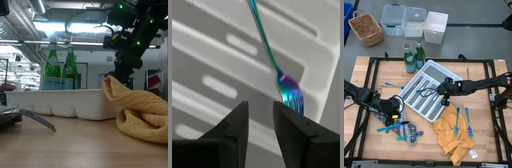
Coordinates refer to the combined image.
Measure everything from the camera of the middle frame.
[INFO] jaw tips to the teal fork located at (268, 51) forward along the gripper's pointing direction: 12 cm.
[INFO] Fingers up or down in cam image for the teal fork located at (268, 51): Up.
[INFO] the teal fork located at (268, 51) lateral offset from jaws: Right by 2 cm.
